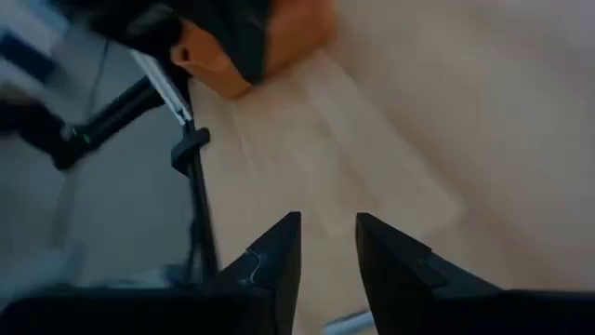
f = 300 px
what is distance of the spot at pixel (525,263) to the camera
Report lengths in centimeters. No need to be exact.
17 centimeters or so.

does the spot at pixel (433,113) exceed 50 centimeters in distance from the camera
no

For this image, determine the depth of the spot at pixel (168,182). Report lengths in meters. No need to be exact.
About 0.38 meters.

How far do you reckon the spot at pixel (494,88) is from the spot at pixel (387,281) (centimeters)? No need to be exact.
That's roughly 23 centimeters.

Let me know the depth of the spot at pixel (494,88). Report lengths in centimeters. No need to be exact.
24 centimeters.

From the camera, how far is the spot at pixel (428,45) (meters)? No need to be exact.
0.29 meters, roughly.

